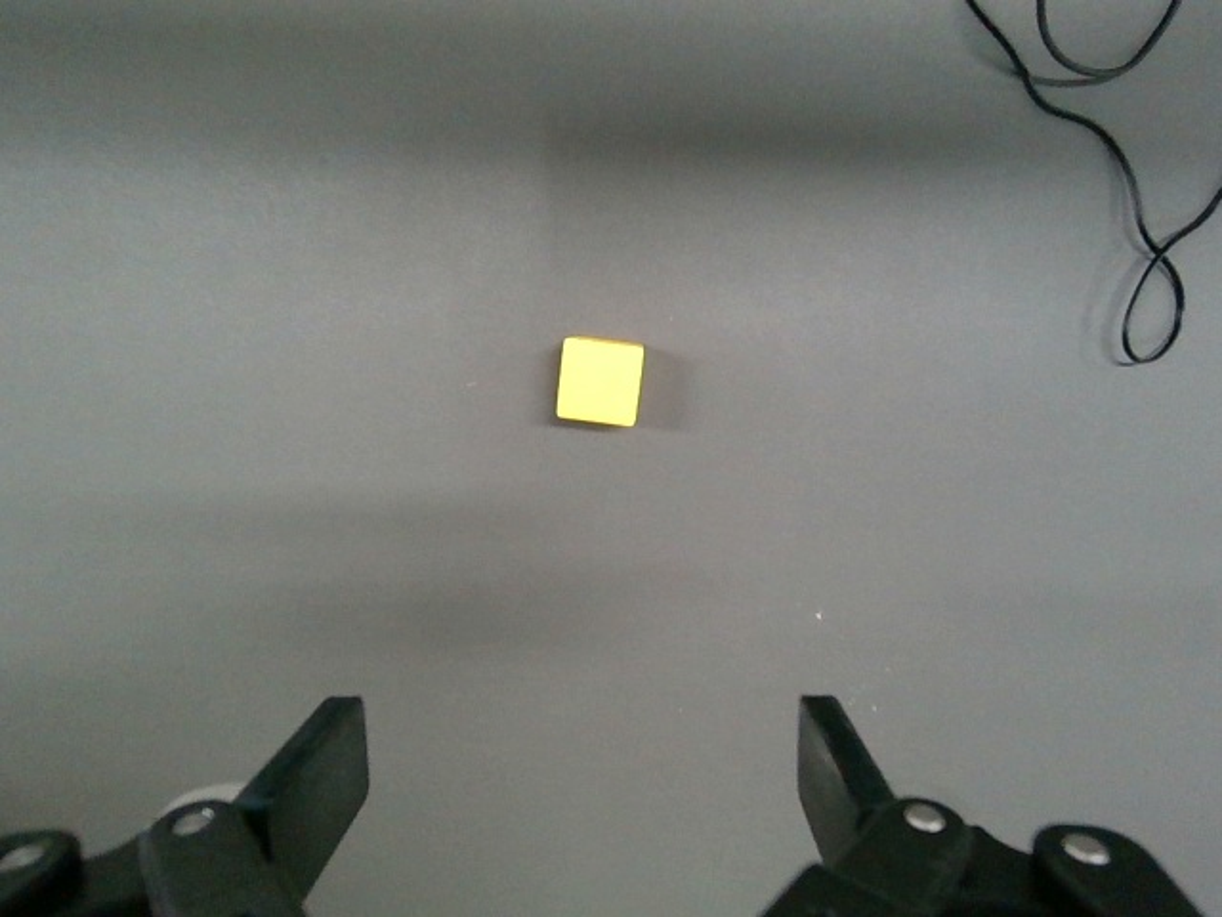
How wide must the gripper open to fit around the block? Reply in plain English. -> From the image, the width of the block is estimated at 1.9 inches.
